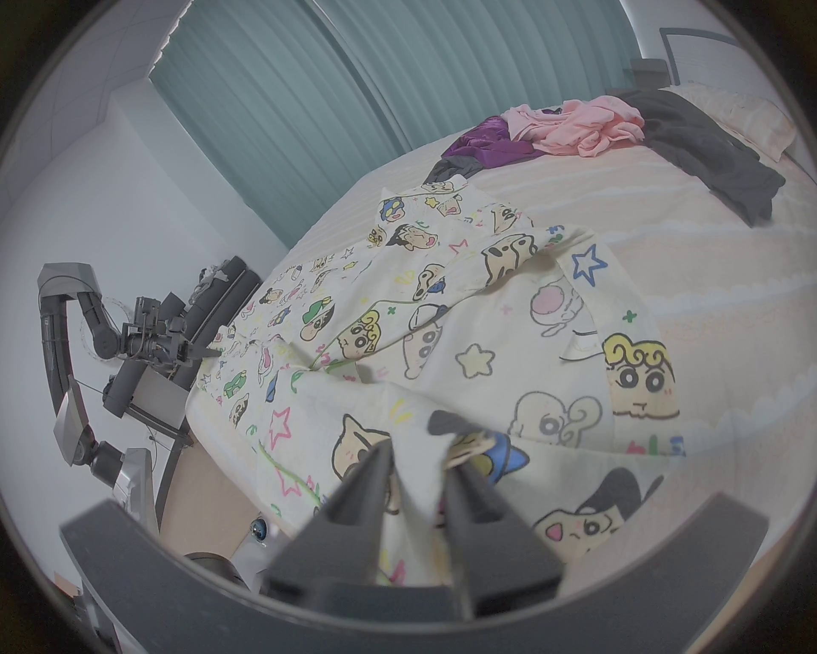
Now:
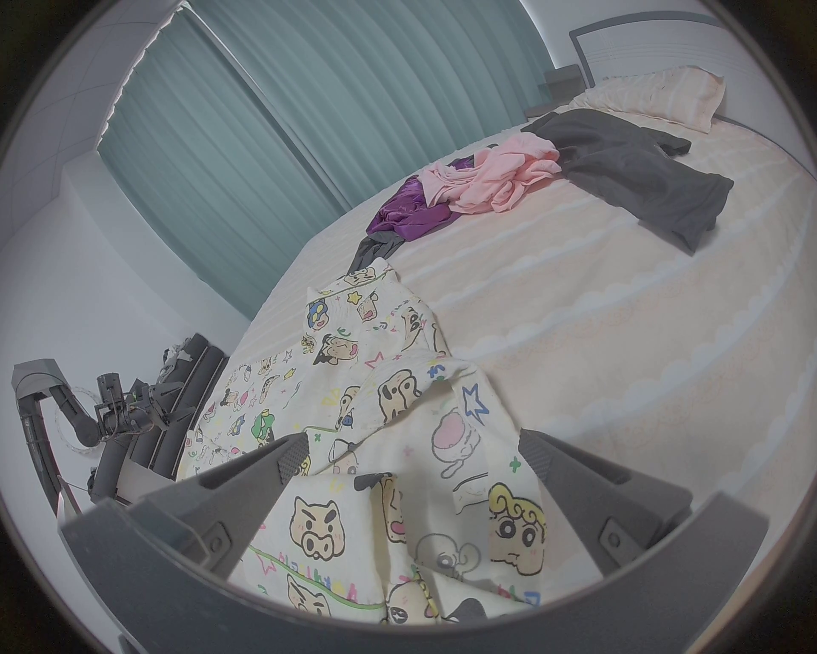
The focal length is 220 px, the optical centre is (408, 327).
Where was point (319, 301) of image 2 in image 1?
[395, 199]
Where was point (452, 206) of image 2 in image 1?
[536, 144]
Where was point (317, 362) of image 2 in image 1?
[392, 244]
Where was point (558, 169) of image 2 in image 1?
[641, 135]
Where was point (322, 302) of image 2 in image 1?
[398, 199]
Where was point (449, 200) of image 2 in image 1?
[534, 138]
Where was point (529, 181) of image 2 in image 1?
[615, 137]
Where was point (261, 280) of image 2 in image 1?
[307, 212]
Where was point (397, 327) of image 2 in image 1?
[484, 221]
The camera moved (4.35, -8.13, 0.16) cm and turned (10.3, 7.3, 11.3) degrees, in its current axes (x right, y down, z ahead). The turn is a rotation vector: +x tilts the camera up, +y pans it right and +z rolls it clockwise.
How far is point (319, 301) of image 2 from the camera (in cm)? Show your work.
In image 1: (395, 199)
Lens distortion: too large to triangulate
Depth by eye ≈ 30.8 cm
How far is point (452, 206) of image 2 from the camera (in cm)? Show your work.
In image 1: (536, 144)
Lens distortion: too large to triangulate
Depth by eye ≈ 35.7 cm
